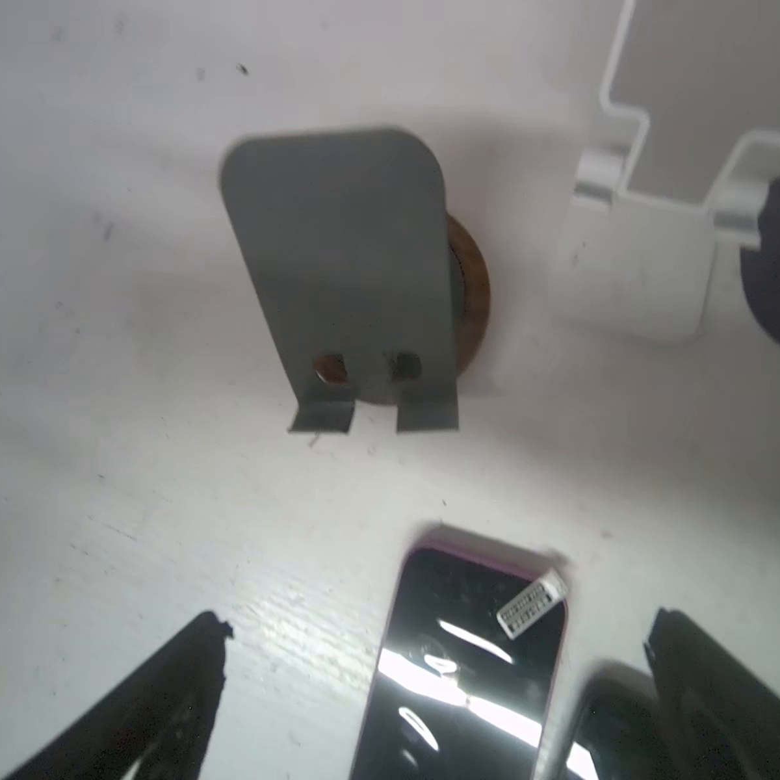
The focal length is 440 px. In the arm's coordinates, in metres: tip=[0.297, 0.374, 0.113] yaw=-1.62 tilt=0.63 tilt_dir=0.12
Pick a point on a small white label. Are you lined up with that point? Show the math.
Small white label: pixel (541, 597)
Spot straight below the gripper: (470, 545)
Gap right in the image ≈ 0.030 m
Gap up in the image ≈ -0.018 m
Image right, in the arm's axes = (cos(yaw), sin(yaw)) = (cos(-1.62), sin(-1.62)) = (-0.049, -0.999)
Image up, in the arm's axes = (-sin(yaw), cos(yaw)) = (0.999, -0.049)
Move = gap right × image right + gap up × image up = 0.030 × (-0.049, -0.999) + (-0.018) × (0.999, -0.049) = (-0.019, -0.029) m
Target = tip + move = (0.297, 0.374) + (-0.019, -0.029) = (0.278, 0.345) m
Distance to move = √((-0.019)² + (-0.029)²) = 0.035 m
Lined up (within 0.02 m)? 0.035 ≥ 0.02, so no
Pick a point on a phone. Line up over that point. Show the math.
Phone: pixel (463, 684)
Spot straight below the gripper: (470, 545)
Gap right in the image ≈ -0.003 m
Gap up in the image ≈ -0.054 m
Image right, in the arm's axes = (cos(yaw), sin(yaw)) = (cos(-1.62), sin(-1.62)) = (-0.049, -0.999)
Image up, in the arm's axes = (-sin(yaw), cos(yaw)) = (0.999, -0.049)
Move = gap right × image right + gap up × image up = -0.003 × (-0.049, -0.999) + (-0.054) × (0.999, -0.049) = (-0.054, 0.006) m
Target = tip + move = (0.297, 0.374) + (-0.054, 0.006) = (0.243, 0.380) m
Distance to move = √((-0.054)² + 0.006²) = 0.054 m
Lined up before the move (within 0.02 m)? 0.054 ≥ 0.02, so no
